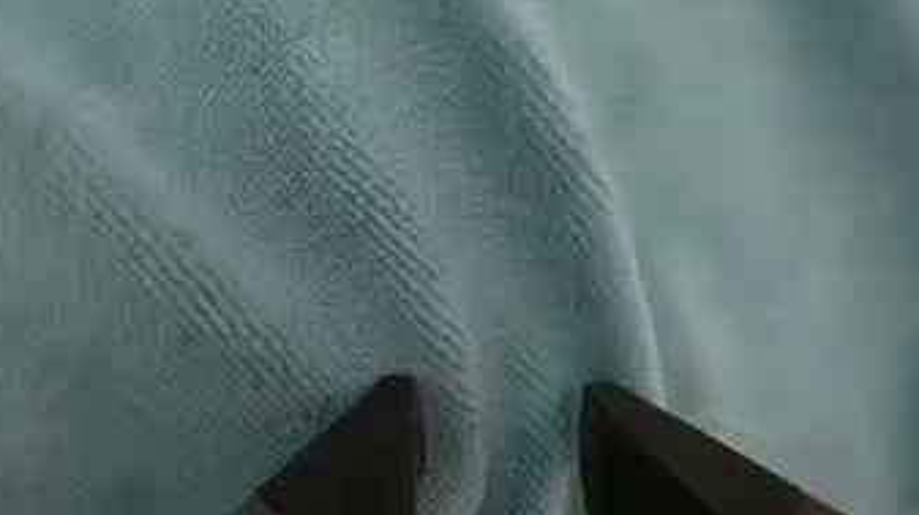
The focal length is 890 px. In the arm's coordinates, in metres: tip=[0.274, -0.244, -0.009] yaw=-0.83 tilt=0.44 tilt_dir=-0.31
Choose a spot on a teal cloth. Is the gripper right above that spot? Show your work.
Teal cloth: at (148, 104)
Spot straight below the gripper: (506, 431)
Gap right in the image ≈ -0.040 m
Gap up in the image ≈ 0.039 m
Image right, in the arm's axes = (cos(yaw), sin(yaw)) = (cos(-0.83), sin(-0.83)) = (0.675, -0.738)
Image up, in the arm's axes = (-sin(yaw), cos(yaw)) = (0.738, 0.675)
Move = gap right * image right + gap up * image up = -0.040 * (0.675, -0.738) + 0.039 * (0.738, 0.675) = (0.002, 0.056) m
New position = tip + move = (0.274, -0.244) + (0.002, 0.056) = (0.276, -0.188) m
Distance to move = sqrt(0.002^2 + 0.056^2) = 0.056 m
Lined up (within 0.02 m)? 0.056 >= 0.02, so no
